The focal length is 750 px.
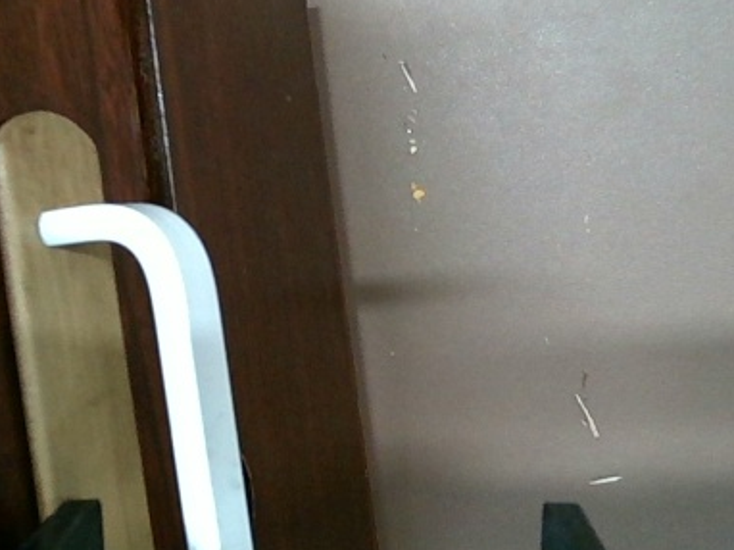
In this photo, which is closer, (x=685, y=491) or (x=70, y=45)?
(x=70, y=45)

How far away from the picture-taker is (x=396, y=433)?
0.298 m

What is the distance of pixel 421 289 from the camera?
28.7cm

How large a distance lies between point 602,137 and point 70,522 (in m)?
0.204

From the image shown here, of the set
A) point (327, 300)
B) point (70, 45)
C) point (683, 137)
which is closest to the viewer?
point (70, 45)

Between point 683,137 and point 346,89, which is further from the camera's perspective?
point 346,89

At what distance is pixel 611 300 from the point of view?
0.264 meters

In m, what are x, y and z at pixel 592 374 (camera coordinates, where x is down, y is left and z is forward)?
(0.035, -0.081, 0.269)

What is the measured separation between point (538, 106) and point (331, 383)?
12.5 cm

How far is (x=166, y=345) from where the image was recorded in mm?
141

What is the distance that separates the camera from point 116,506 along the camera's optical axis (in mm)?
162

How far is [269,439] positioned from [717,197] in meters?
0.167

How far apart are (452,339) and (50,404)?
168mm

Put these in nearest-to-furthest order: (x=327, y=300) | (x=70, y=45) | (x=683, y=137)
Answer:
(x=70, y=45) → (x=683, y=137) → (x=327, y=300)

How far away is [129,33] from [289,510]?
0.484 ft

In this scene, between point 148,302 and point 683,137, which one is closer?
point 148,302

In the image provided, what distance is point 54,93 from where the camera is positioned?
0.519ft

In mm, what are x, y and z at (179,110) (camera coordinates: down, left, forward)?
(-44, 50, 196)

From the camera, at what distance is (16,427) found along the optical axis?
0.466 ft

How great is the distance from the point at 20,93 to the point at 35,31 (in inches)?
0.60

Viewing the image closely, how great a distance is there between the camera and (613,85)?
0.255 m

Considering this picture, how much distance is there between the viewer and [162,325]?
14.1cm

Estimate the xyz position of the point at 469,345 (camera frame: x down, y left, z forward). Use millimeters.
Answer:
(26, -39, 283)
